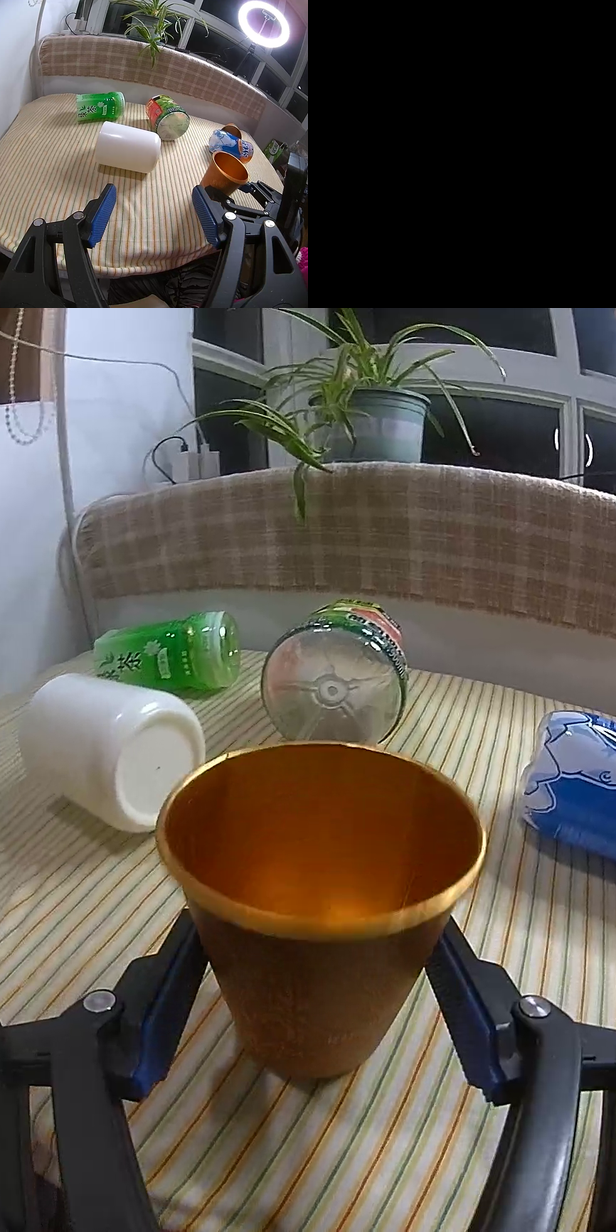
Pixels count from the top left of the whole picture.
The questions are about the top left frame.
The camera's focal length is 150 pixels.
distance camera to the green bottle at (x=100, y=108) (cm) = 30.4
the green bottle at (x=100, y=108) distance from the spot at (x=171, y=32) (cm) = 106.3
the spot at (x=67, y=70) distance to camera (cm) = 34.9
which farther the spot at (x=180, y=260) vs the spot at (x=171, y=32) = spot at (x=171, y=32)
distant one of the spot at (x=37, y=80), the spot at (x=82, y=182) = spot at (x=37, y=80)
